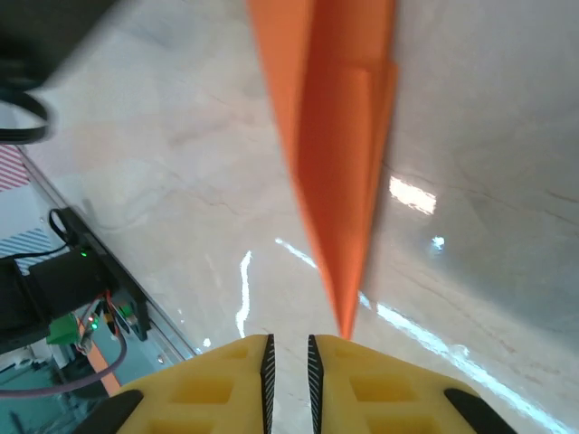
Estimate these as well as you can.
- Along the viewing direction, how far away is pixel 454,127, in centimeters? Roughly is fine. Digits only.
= 9
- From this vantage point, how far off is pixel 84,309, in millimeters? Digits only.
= 431
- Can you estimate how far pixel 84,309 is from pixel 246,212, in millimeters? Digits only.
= 369
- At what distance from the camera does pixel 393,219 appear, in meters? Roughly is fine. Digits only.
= 0.11
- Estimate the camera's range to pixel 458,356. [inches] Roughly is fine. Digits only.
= 4
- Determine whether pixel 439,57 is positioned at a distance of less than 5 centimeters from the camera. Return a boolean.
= False
